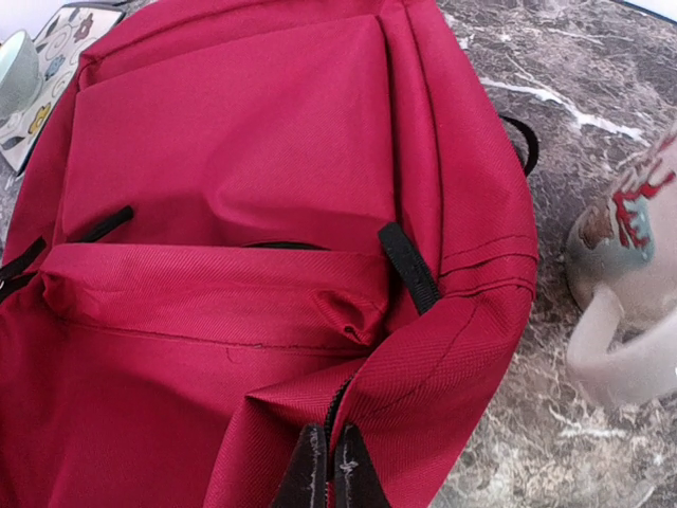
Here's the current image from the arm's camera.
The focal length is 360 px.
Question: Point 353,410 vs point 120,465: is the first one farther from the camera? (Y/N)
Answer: N.

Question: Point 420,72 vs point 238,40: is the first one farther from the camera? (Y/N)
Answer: N.

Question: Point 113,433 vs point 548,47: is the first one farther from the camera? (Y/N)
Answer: N.

